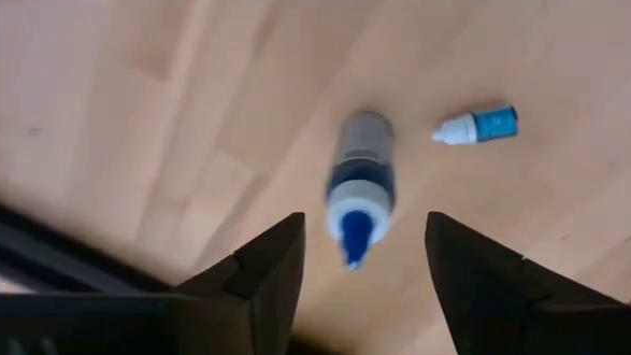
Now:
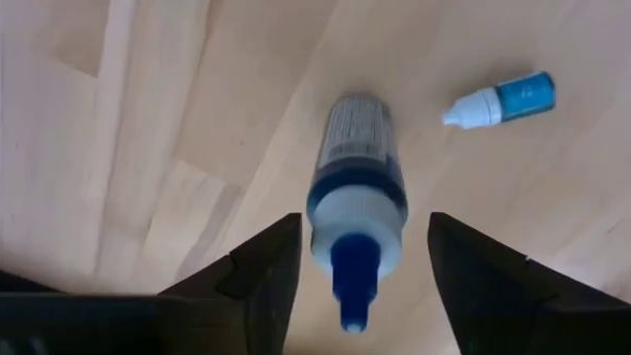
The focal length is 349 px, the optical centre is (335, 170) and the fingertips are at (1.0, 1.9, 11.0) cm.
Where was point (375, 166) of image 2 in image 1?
[377, 167]
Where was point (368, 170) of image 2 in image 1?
[371, 170]
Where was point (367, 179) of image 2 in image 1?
[369, 175]
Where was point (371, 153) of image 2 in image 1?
[374, 158]
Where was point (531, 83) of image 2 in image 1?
[499, 114]
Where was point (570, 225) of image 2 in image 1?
[531, 229]
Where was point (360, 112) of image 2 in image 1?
[368, 126]
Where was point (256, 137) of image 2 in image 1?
[283, 138]
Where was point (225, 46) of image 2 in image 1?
[268, 66]
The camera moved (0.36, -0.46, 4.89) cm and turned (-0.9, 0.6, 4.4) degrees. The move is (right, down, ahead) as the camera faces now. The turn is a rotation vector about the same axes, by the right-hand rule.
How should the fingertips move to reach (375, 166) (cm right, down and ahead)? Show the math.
Same point in image 1: (377, 167)
Lens distortion: small
With the camera's turn undone = (377, 167) rotated by (0.9, -0.6, -4.4) degrees = (373, 158)
Parallax in y = 158 - 166 = -8 px, too small to triangulate
Depth ≈ 11.1 cm
Right of the camera = (x - centre x) × depth / focal length = (375 - 335) × 11.1 / 349 = 1.3 cm
Down from the camera = (y - centre y) × depth / focal length = (166 - 170) × 11.1 / 349 = -0.1 cm
Offset = (right, down, depth) - fingertips = (1.3, -0.1, 11.1) - (1.0, 1.9, 11.0) = (0.3, -2.0, 0.1) cm
Would closing now pinch that exact spot? no
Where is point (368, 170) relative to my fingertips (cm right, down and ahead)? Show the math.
Same point in image 1: (371, 170)
Lens distortion: small
With the camera's turn undone = (371, 170) rotated by (0.9, -0.6, -4.4) degrees = (367, 162)
Parallax in y = 162 - 170 = -8 px, too small to triangulate
Depth ≈ 10.8 cm
Right of the camera = (x - centre x) × depth / focal length = (368 - 335) × 10.8 / 349 = 1.0 cm
Down from the camera = (y - centre y) × depth / focal length = (170 - 170) × 10.8 / 349 = 0.0 cm
Offset = (right, down, depth) - fingertips = (1.0, 0.0, 10.8) - (1.0, 1.9, 11.0) = (0.0, -1.9, -0.2) cm
Would closing now pinch that exact spot? no
